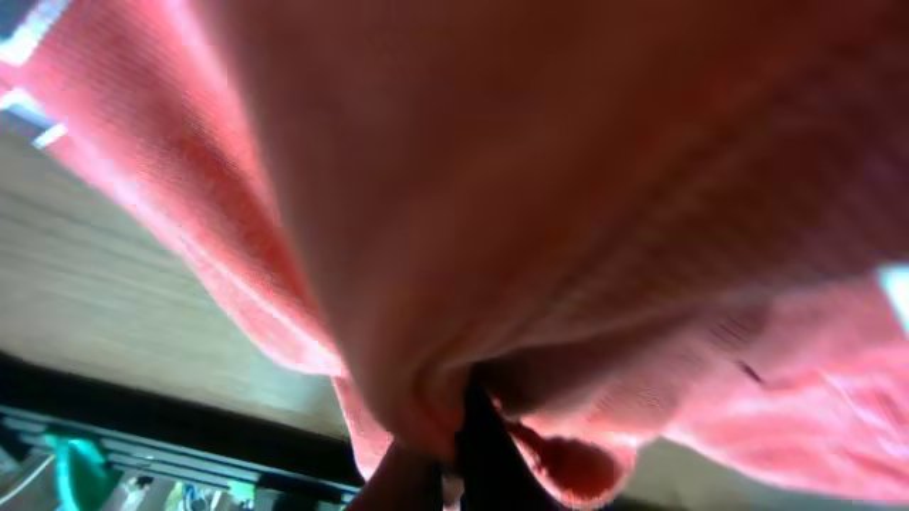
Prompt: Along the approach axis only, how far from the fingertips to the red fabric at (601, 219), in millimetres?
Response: 8 mm

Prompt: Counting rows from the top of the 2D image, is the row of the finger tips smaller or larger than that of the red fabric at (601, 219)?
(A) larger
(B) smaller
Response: (A) larger

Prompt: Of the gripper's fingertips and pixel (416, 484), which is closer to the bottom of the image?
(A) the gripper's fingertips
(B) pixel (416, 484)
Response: (B) pixel (416, 484)

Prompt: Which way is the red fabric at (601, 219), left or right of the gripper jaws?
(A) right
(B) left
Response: (A) right

